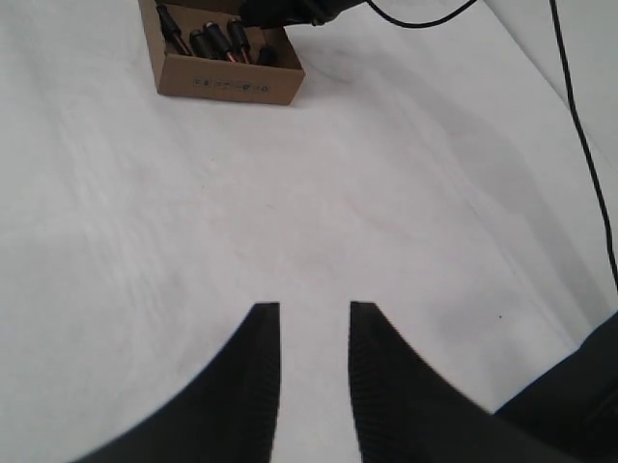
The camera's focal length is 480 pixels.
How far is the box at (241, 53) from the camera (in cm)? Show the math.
Actual span ≈ 15.3 cm
Endpoints: (149, 53), (294, 53)
Span in pixels = 294 - 149 = 145 px
Depth = focal length * actual span / span in pixels = 480 * 15.3 / 145 = 50.6 cm
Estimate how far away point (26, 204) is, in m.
0.373
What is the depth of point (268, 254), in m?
0.437
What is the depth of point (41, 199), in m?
0.379
